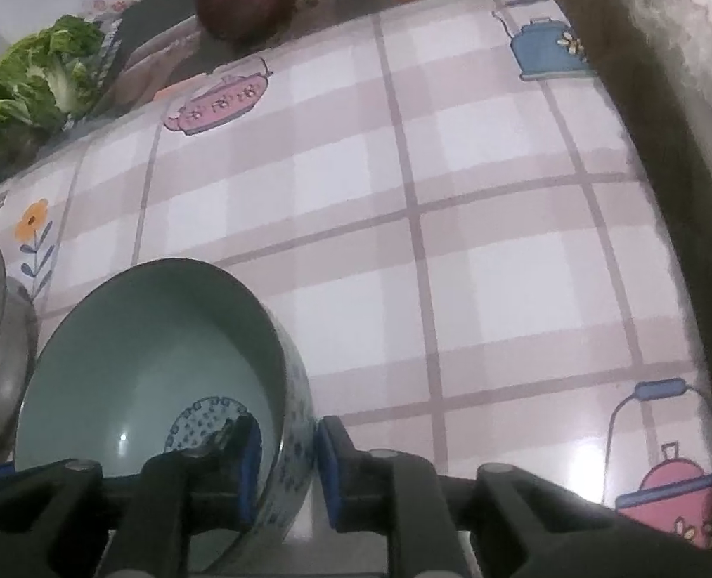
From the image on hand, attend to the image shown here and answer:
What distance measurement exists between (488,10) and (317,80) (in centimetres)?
10.6

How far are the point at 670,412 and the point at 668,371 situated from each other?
0.57 inches

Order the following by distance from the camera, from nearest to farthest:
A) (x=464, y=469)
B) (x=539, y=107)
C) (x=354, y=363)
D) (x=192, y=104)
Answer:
(x=464, y=469)
(x=354, y=363)
(x=539, y=107)
(x=192, y=104)

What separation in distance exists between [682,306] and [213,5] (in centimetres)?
38.5

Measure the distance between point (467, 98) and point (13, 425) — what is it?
0.291 meters

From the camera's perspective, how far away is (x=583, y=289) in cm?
17.7

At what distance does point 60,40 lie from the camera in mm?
447

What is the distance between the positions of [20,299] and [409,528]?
28.1cm

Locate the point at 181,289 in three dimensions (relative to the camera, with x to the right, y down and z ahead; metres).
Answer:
(-0.058, 0.000, 0.170)

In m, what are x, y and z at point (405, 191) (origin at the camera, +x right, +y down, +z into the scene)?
(0.022, -0.041, 0.221)

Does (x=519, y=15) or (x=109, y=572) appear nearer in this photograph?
(x=109, y=572)

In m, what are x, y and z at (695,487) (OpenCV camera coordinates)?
(0.117, 0.064, 0.141)

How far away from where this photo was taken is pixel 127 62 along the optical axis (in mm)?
496

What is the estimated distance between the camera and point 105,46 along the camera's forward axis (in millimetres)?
517

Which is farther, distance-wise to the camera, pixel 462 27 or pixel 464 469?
pixel 462 27

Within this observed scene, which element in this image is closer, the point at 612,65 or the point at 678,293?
the point at 678,293

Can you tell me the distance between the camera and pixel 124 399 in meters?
0.178

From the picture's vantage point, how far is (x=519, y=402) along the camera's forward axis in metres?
0.167

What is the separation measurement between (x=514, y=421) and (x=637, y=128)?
0.141 metres

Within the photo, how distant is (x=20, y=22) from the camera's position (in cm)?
128.8

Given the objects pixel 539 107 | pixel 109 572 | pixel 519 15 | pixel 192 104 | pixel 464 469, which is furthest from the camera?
pixel 192 104

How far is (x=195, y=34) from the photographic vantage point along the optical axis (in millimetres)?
464

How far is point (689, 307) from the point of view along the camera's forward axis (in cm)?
16.9
